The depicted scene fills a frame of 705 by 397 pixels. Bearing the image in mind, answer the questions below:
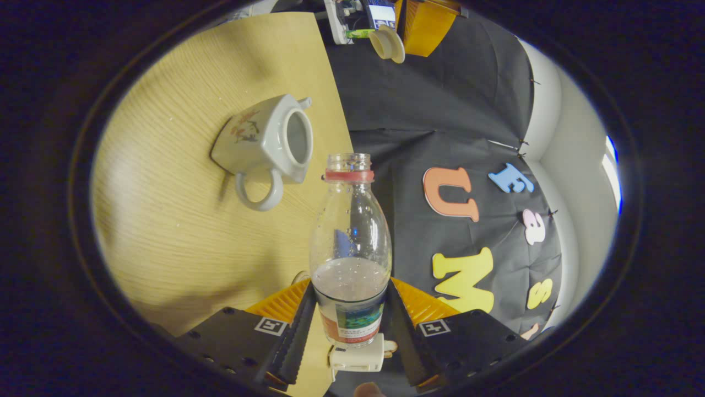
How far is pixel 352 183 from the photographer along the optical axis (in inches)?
4.22

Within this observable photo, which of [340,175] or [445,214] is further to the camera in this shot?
[445,214]

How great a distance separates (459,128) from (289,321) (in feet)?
3.374

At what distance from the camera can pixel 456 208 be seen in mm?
698

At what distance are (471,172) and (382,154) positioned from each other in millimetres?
433

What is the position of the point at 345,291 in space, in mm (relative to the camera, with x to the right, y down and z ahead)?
(-3, 56, 109)

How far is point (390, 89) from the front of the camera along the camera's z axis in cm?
63.9

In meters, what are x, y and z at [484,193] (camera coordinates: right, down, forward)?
(0.621, -0.116, 0.663)

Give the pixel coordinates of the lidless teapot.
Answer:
(270, 140)

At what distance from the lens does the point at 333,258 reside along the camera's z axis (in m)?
0.108

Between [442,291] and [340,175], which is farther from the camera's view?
[442,291]

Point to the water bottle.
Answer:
(351, 248)

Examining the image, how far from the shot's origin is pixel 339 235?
0.349ft

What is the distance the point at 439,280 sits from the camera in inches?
23.66

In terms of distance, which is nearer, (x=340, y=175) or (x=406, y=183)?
(x=340, y=175)

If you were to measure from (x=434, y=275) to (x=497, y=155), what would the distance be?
757mm

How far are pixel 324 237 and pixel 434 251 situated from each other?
683 mm

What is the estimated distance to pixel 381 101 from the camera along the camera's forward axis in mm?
698

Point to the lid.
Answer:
(388, 43)

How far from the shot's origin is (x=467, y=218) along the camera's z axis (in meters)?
0.691
